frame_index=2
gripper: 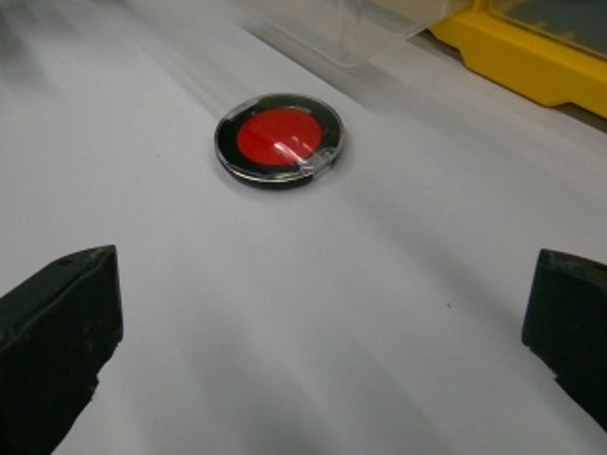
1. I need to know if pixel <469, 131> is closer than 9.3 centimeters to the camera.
no
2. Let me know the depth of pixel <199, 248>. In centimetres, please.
roughly 16.6 centimeters
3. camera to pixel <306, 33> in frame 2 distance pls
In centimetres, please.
roughly 26.8 centimeters
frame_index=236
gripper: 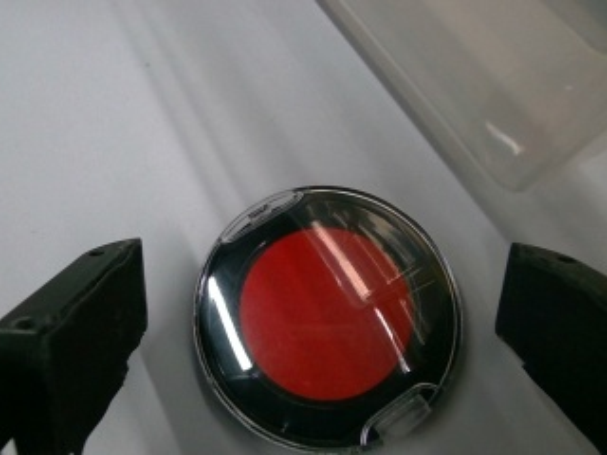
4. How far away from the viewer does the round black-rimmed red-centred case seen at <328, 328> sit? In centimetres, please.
roughly 9.5 centimeters
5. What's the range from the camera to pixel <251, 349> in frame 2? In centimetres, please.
roughly 14.0 centimeters
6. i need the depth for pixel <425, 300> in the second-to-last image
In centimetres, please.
roughly 15.1 centimeters
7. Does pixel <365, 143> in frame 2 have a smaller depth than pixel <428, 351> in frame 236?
no
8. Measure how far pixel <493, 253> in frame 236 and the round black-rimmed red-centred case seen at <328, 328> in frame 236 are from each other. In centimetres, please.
roughly 5.0 centimeters
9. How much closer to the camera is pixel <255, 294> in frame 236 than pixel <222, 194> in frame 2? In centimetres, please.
8.7 centimeters
